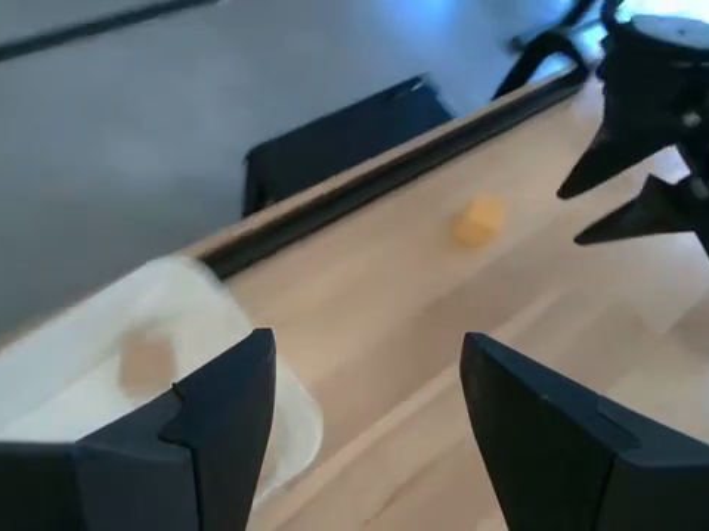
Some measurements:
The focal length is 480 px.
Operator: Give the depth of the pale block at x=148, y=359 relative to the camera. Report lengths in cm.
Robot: 29.3 centimetres
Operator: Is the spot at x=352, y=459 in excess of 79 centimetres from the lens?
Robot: no
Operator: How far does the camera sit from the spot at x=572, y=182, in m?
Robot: 0.357 metres
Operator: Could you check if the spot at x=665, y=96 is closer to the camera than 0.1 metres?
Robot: no
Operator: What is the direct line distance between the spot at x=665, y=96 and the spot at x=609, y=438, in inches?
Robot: 10.6 inches
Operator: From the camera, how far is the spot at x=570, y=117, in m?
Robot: 0.546 metres
